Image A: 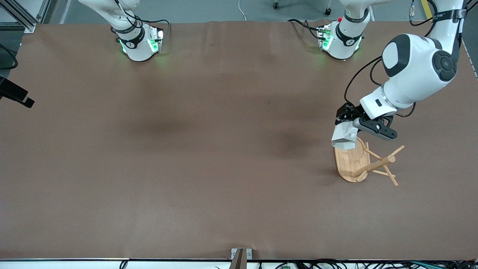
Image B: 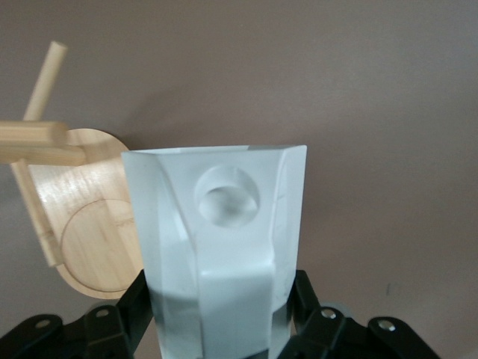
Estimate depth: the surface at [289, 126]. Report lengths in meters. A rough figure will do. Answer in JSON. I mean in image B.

{"result_m": 0.42}

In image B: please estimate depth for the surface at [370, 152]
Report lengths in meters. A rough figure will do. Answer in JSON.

{"result_m": 0.45}

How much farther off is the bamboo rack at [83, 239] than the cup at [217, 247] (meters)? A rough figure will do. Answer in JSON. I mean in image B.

{"result_m": 0.24}

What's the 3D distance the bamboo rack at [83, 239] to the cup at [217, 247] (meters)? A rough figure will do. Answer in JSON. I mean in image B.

{"result_m": 0.31}

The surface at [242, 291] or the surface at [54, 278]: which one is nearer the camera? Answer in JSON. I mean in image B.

{"result": "surface at [242, 291]"}

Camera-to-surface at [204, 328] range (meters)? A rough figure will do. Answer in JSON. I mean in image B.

{"result_m": 0.12}

